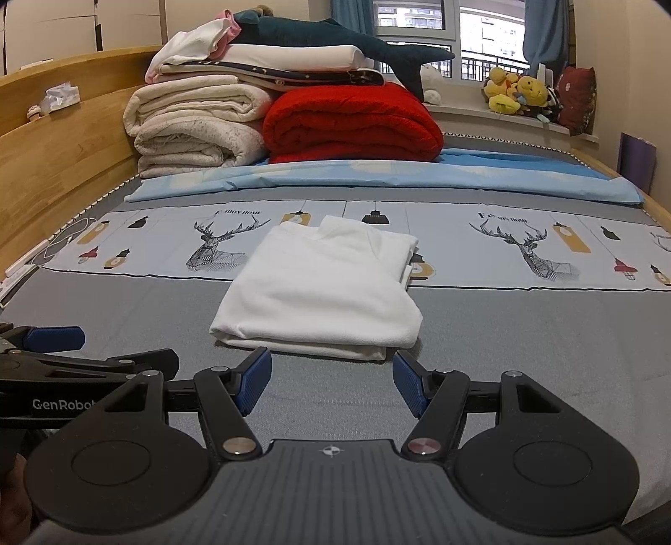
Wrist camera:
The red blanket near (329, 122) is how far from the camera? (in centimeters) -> I'd estimate 85.4 cm.
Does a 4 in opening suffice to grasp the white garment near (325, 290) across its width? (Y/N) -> N
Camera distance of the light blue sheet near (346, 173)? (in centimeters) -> Roughly 81.2 cm.
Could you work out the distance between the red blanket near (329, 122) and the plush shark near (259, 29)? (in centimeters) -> It comes to 52.3 cm.
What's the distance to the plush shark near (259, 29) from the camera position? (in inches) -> About 33.7 in.
